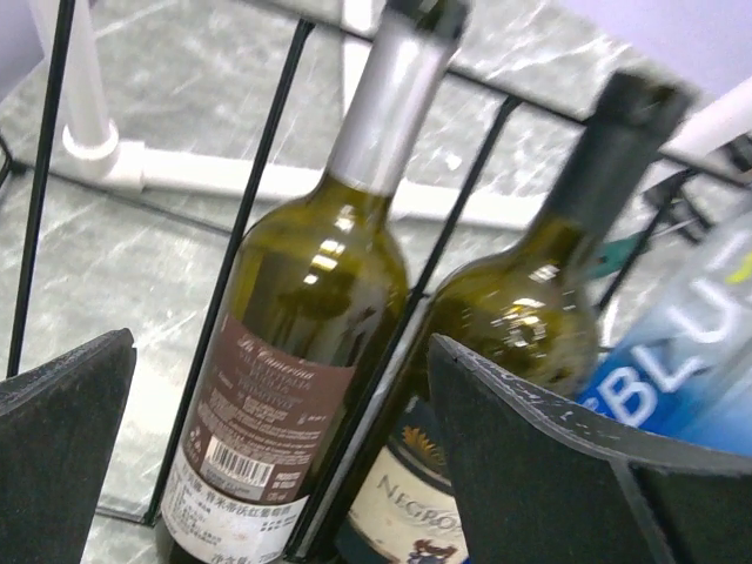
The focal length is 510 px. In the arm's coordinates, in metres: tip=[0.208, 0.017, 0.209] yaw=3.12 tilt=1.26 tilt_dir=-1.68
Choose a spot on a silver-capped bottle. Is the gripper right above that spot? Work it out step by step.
Silver-capped bottle: pixel (309, 306)
Spot straight below the gripper: (252, 374)
Error right in the image ≈ 0.017 m
Error up in the image ≈ 0.021 m
Image right, in the arm's axes = (cos(yaw), sin(yaw)) = (cos(3.12), sin(3.12)) = (-1.000, 0.022)
Image up, in the arm's axes = (-sin(yaw), cos(yaw)) = (-0.022, -1.000)
Move = error right × image right + error up × image up = 0.017 × (-1.000, 0.022) + 0.021 × (-0.022, -1.000) = (-0.017, -0.021) m
New position = tip + move = (0.208, 0.017) + (-0.017, -0.021) = (0.191, -0.004) m
Distance to move = √((-0.017)² + (-0.021)²) = 0.027 m
Lined up (within 0.02 m)? 0.027 ≥ 0.02, so no
